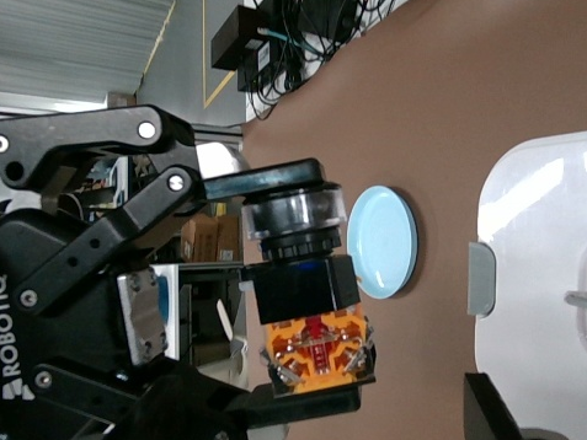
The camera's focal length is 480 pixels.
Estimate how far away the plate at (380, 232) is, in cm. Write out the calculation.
Physical size ≈ 18.0 cm
Edges: (382, 186), (382, 298)
Size in pixels = 298 − 186 = 112 px
Distance = focal length × physical size ÷ size in pixels = 480 × 18.0 ÷ 112 = 77.1 cm
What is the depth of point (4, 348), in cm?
14.3
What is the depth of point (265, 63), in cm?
114.1
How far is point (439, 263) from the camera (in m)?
0.677
